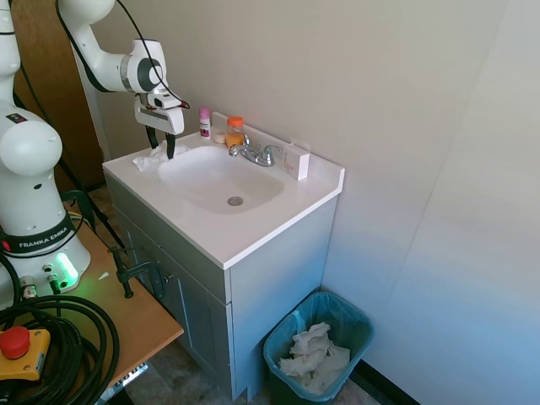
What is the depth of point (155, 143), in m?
1.11
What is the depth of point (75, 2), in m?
0.66
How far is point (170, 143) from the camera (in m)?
1.04
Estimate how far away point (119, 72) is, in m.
0.85
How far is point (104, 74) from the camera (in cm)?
85.5
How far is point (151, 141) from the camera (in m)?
1.10
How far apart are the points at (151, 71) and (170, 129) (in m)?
0.18
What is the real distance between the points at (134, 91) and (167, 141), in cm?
19.0
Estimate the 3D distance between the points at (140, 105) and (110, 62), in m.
0.20
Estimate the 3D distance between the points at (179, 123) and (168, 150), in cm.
11.2
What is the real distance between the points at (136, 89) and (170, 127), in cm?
15.0
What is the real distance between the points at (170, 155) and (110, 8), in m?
0.45
